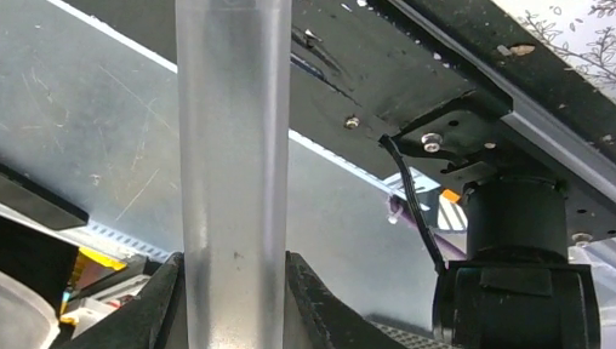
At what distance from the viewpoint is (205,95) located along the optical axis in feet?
0.361

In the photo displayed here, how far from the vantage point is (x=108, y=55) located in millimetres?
345

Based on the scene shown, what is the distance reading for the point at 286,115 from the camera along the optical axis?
11.7cm

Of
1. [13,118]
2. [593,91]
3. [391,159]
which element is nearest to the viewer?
[593,91]

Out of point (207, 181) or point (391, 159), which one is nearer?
point (207, 181)

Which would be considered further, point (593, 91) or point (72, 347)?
point (593, 91)

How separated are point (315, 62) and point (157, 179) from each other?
0.760ft

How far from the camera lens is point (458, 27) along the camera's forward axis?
0.315 meters

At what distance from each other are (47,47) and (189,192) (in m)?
0.292

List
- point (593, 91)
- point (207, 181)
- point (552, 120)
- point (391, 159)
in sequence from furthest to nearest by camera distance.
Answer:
1. point (391, 159)
2. point (552, 120)
3. point (593, 91)
4. point (207, 181)

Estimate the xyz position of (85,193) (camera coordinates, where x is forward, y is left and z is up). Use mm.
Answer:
(542, 241, -20)

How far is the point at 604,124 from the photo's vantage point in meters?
0.370

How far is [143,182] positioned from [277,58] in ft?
1.380

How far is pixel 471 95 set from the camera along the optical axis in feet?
1.100

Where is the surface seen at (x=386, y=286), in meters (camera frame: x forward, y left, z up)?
(0.631, -0.090, -0.133)

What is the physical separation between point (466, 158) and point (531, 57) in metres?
0.085

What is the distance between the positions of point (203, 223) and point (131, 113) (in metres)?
0.314

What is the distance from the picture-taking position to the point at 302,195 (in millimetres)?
476

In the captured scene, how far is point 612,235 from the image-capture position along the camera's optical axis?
0.434 metres

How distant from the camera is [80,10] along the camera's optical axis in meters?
0.312

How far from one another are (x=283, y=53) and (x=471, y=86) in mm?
241

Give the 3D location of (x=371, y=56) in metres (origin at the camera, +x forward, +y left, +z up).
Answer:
(0.320, -0.036, 0.069)

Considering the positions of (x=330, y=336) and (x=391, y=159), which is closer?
(x=330, y=336)
